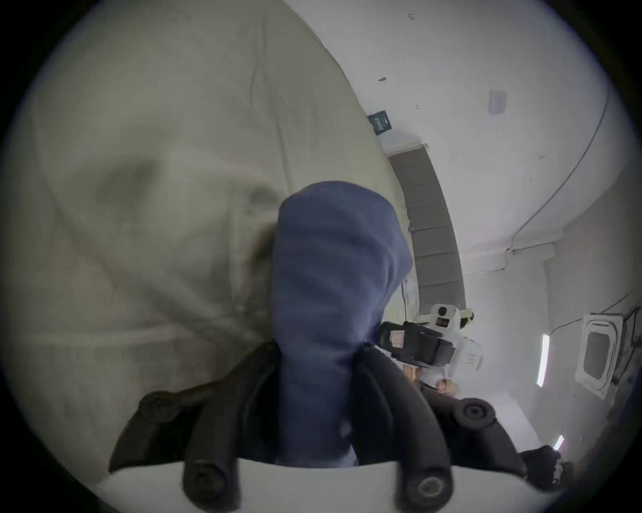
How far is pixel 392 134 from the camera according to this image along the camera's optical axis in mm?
1097

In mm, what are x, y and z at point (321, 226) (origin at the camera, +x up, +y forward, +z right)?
(16, 96, 0)

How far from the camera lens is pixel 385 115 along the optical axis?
94.9 centimetres

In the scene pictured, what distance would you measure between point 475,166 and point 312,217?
6.793ft

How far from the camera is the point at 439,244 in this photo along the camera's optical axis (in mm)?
943

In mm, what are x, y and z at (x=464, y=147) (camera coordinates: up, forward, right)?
(911, 1096, 1186)

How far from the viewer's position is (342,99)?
0.398 metres

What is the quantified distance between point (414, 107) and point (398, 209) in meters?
0.754

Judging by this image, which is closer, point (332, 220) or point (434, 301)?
point (332, 220)

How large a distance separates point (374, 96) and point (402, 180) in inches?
22.61

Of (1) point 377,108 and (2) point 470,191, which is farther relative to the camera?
(2) point 470,191

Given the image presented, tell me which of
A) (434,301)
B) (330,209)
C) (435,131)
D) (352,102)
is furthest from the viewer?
(435,131)

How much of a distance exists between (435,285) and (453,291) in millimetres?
114

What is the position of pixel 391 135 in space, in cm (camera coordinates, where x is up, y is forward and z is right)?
(86.8, 111.0, 49.6)

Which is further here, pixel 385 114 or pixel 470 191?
pixel 470 191

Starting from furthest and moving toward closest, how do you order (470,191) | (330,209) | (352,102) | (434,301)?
1. (470,191)
2. (434,301)
3. (352,102)
4. (330,209)

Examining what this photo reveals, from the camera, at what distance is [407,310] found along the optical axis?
0.738m

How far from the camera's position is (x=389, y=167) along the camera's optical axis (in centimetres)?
98.2

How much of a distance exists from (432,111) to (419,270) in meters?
1.052

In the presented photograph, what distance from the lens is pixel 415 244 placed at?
1012 mm

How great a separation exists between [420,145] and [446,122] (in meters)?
0.284

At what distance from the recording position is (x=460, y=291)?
83.6 centimetres

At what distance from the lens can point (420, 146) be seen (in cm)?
111.4
